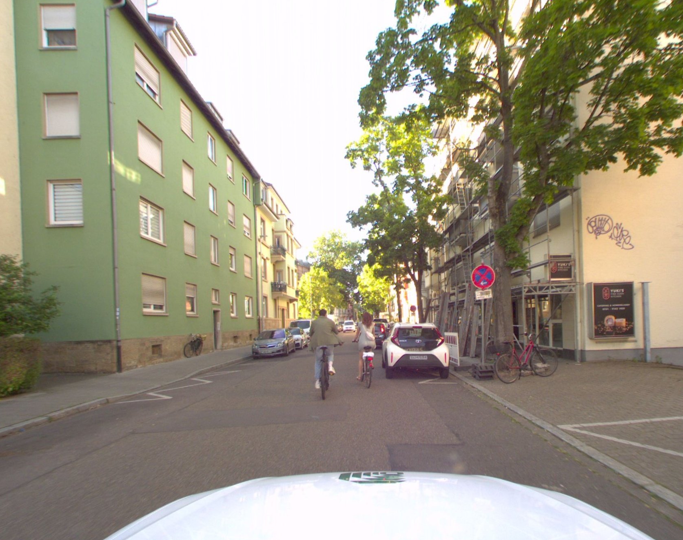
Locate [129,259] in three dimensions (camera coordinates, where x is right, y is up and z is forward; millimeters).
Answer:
(-7760, 283, 15242)

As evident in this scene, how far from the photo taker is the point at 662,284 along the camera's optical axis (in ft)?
36.4

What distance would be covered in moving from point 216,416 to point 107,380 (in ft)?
24.4

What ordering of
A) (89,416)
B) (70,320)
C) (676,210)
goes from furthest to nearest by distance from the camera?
1. (70,320)
2. (676,210)
3. (89,416)

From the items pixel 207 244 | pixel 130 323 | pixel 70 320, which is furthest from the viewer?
pixel 207 244

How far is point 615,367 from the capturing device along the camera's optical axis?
944 centimetres

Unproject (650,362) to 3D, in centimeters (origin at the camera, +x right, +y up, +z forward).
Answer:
(878, -256, 1046)

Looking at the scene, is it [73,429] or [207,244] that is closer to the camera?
[73,429]

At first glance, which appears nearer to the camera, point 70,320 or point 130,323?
point 70,320

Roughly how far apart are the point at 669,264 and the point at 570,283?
3.22m

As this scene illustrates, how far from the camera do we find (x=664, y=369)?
8996 mm

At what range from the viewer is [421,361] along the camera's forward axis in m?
10.1

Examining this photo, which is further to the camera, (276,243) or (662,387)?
(276,243)

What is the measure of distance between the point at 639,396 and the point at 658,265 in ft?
21.4

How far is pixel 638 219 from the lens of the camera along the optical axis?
11.4 m

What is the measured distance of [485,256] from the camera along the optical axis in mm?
18192

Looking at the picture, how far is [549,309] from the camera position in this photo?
44.0 feet

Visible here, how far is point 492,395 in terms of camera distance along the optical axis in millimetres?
7716

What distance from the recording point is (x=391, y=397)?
783 centimetres

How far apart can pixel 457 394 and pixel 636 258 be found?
24.8 feet

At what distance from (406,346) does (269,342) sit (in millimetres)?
10827

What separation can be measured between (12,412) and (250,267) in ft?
76.4

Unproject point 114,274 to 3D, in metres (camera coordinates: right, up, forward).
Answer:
(-7.70, -0.24, 14.08)
